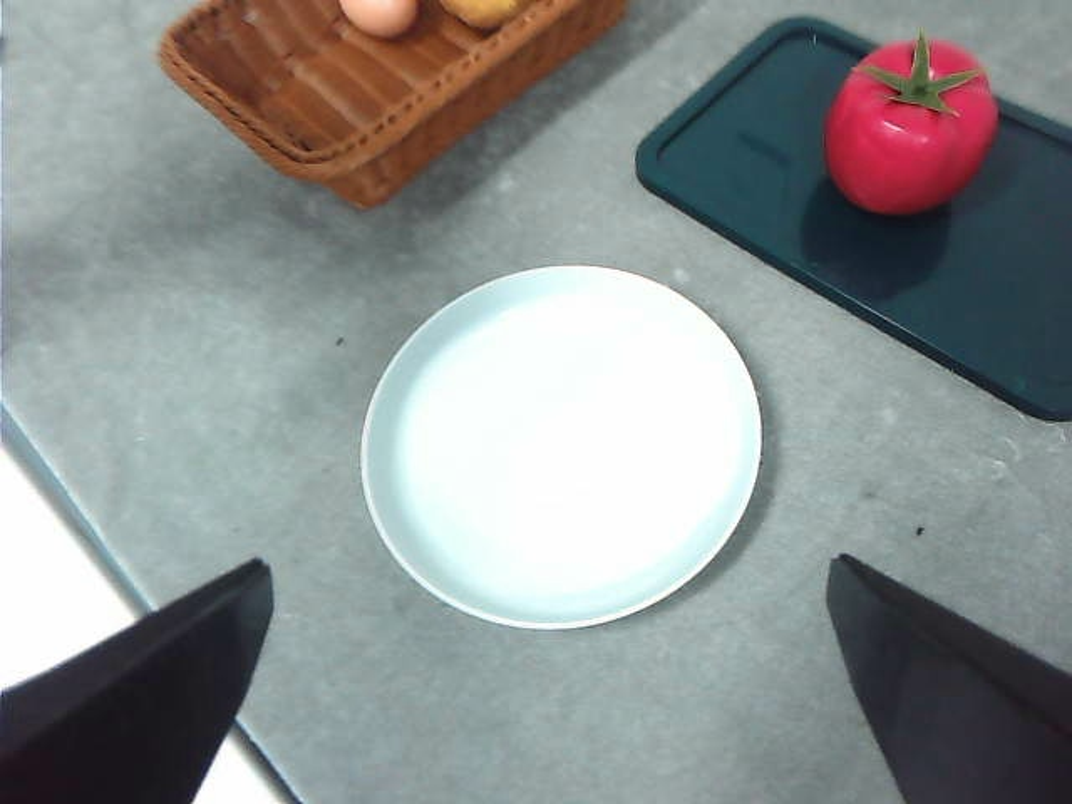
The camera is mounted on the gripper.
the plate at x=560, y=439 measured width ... 7.2 inches
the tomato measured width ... 2.9 inches
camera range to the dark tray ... 14.6 inches
